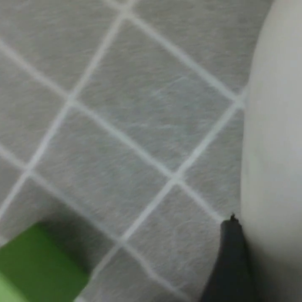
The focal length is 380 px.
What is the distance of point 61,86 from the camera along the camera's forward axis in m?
0.151

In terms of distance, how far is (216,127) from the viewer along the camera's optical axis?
0.449ft

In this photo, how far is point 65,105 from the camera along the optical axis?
0.153 meters

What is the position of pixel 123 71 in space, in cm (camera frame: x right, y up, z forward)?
(-1.0, 2.9, 14.2)

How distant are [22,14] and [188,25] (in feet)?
0.204

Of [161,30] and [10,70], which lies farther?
[10,70]

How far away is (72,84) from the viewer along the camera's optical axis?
149 millimetres

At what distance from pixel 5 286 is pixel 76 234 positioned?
0.113ft

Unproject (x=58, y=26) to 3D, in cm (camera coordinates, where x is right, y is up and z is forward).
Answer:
(-3.3, 4.5, 14.4)

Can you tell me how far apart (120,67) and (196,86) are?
0.029m

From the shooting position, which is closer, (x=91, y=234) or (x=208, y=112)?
(x=208, y=112)

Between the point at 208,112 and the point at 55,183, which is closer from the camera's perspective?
the point at 208,112

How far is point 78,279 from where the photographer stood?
0.549 ft

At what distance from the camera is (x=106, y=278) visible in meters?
0.170

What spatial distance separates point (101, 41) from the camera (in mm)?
141

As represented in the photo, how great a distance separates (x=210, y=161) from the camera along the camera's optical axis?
0.463 feet

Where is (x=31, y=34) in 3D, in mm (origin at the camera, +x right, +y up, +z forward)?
(-44, 43, 148)

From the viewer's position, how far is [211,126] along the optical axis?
5.42 inches

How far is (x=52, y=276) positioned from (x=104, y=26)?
0.101m

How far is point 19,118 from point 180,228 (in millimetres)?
79
